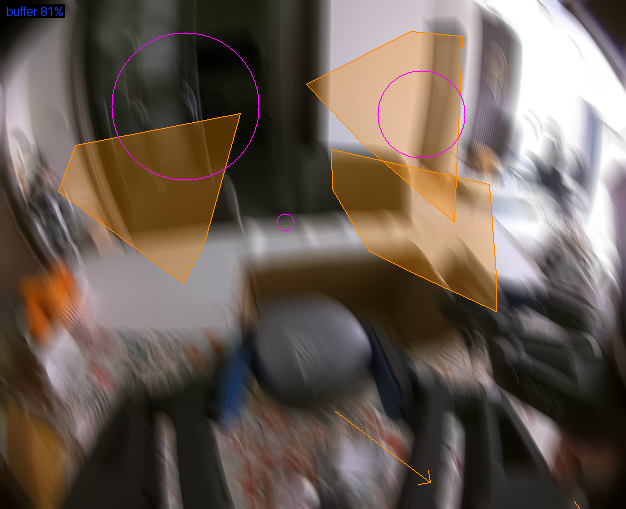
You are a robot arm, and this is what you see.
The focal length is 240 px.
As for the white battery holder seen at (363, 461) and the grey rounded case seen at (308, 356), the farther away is the white battery holder.
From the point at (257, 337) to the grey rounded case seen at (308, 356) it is 2.4 centimeters.
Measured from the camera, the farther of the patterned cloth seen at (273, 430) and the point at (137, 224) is the point at (137, 224).
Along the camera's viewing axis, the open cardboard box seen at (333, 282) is 31.1 centimeters out.
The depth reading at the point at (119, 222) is 137.1 centimeters.
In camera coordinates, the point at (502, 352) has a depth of 7.2 centimeters.
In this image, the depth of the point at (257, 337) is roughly 9.9 centimeters.
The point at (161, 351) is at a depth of 34.6 centimeters.
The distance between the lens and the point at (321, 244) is 54.7 centimeters.
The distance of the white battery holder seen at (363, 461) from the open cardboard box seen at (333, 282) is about 24.9 centimeters.
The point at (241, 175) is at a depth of 249.8 centimeters.
